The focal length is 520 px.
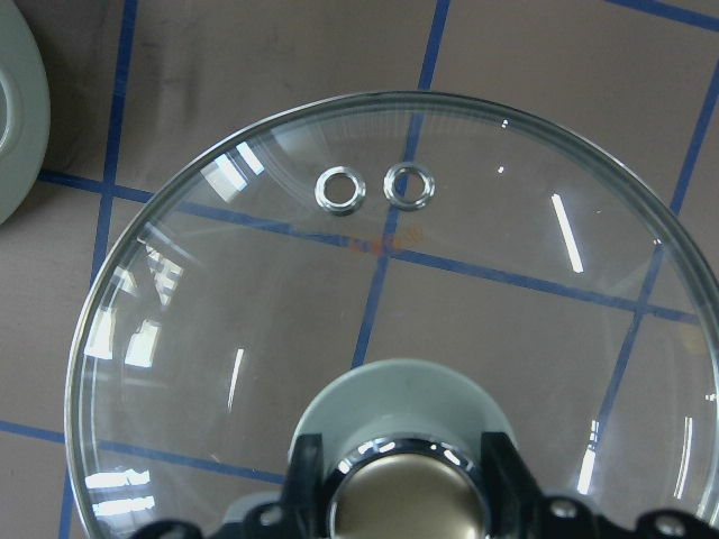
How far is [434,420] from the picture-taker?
140 mm

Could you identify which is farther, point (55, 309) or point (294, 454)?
point (55, 309)

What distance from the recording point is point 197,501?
229 millimetres

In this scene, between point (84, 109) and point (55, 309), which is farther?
point (55, 309)

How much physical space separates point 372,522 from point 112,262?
124 millimetres

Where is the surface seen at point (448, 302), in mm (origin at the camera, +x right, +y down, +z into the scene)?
(61, 27, 385)

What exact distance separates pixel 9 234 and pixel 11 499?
258mm

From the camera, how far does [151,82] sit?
412mm

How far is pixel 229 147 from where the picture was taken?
0.587 ft

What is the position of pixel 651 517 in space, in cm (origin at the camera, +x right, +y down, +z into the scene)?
(5.8, 5.1, 10.5)

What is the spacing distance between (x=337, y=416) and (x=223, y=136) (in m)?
0.332

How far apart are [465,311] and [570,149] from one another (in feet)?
0.704

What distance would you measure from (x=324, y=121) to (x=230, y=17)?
0.278 meters

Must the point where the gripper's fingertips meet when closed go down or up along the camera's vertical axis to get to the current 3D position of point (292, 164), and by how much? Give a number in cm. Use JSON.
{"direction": "up", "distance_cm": 9.8}

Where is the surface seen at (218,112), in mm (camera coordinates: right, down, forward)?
(-119, -124, 418)

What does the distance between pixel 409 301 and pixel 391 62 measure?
0.625ft

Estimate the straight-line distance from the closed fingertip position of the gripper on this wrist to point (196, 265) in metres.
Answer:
0.110

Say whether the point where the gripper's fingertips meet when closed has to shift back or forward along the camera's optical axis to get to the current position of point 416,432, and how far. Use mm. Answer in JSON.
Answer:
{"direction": "back", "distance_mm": 28}

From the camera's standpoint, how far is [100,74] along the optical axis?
0.410 meters

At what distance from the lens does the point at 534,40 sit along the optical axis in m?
0.412

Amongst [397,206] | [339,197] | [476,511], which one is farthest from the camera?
[397,206]

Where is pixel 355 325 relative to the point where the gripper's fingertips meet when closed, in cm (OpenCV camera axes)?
(-1.9, -1.3, 25.6)

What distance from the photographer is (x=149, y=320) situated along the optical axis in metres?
0.203

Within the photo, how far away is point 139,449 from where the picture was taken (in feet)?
0.676

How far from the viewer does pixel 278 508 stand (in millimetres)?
112

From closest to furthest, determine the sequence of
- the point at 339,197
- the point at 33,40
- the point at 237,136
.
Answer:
the point at 237,136
the point at 339,197
the point at 33,40
